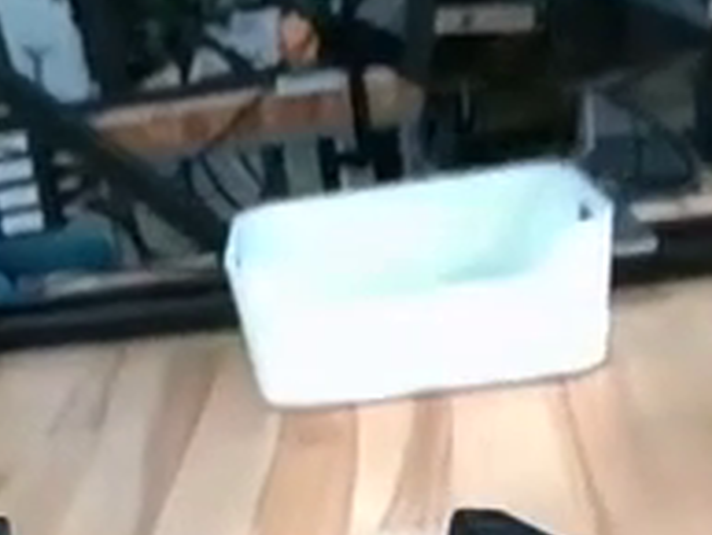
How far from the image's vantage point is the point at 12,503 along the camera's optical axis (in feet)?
1.837

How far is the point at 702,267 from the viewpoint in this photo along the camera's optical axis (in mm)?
759

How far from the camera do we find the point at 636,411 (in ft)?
1.933

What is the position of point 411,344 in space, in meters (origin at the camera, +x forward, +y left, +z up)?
(0.621, -0.026, -0.040)

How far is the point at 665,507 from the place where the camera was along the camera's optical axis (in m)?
0.496

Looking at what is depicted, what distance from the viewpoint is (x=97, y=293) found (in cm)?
83.1

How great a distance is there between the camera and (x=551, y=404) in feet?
1.999

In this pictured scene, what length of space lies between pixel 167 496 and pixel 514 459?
6.23 inches

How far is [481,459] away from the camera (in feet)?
1.829

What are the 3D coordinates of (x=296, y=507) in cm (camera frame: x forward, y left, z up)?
(53.0, 2.7, -10.6)

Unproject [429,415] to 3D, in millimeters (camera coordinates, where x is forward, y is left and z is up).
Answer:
(610, -35, -74)

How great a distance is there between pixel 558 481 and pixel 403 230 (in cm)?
23.8

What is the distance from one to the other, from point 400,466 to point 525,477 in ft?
0.190

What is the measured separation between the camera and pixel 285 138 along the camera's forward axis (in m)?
1.756

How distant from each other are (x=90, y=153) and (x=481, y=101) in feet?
0.930

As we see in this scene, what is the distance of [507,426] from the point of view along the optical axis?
0.590 m

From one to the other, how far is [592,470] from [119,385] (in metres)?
0.296
